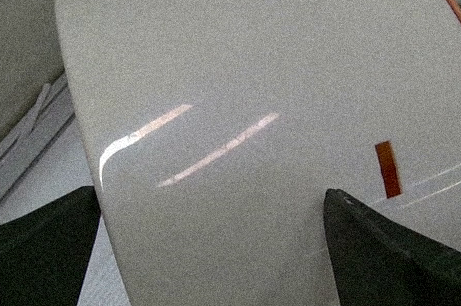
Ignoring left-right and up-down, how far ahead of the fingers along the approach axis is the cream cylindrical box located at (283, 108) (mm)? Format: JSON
{"answer_mm": 18}
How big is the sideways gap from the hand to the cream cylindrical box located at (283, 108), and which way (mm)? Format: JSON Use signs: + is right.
{"right_mm": 26}
